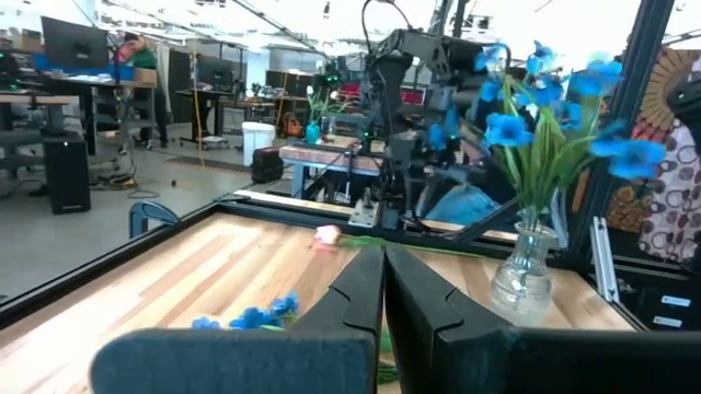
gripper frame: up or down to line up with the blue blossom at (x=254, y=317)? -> down
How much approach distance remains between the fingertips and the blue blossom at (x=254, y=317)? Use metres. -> 0.185 m
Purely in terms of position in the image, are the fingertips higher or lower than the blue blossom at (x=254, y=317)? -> higher
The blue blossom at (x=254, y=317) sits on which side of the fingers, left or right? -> left
